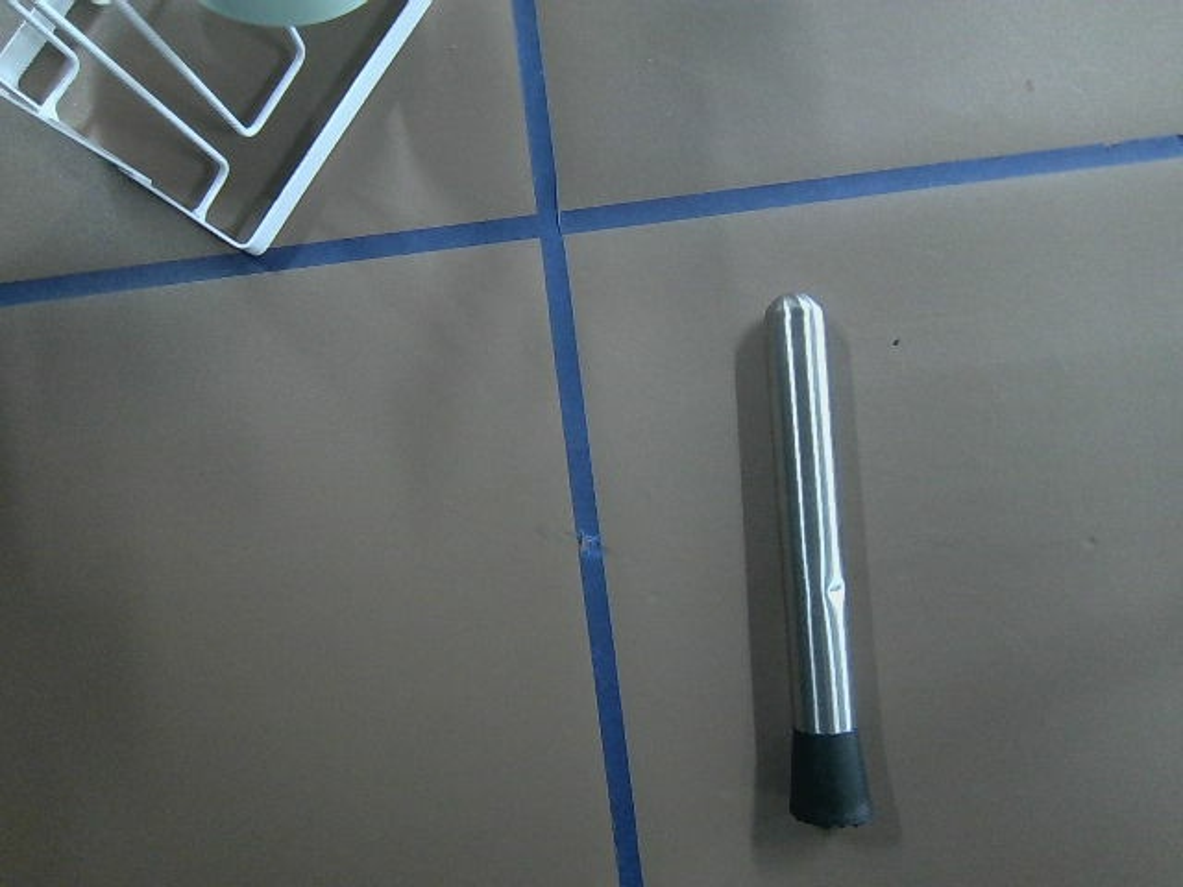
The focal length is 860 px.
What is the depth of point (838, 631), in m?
0.34
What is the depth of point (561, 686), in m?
0.36
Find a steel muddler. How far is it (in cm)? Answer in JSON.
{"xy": [814, 557], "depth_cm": 34.4}
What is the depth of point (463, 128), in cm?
35.9
